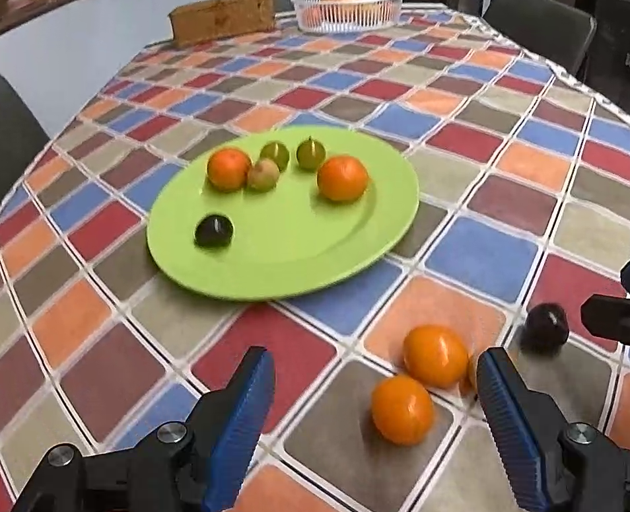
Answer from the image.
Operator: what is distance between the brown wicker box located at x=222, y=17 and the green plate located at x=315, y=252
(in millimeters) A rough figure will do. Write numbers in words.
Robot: eight hundred ten millimetres
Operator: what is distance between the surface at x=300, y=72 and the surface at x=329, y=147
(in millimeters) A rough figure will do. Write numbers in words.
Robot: two hundred eighty-seven millimetres
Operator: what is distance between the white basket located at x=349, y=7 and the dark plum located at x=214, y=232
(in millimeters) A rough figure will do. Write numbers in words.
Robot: six hundred ninety-three millimetres
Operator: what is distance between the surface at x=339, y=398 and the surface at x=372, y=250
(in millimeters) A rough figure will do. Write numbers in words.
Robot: ninety-nine millimetres
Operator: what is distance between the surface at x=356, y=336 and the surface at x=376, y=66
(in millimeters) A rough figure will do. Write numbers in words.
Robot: four hundred ninety-one millimetres
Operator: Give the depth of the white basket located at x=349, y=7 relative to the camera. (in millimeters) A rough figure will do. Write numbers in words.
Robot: seven hundred forty-six millimetres
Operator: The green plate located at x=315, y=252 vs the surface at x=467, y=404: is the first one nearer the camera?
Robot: no
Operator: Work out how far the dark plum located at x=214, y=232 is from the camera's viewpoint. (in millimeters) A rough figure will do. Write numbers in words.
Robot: two hundred ninety-three millimetres
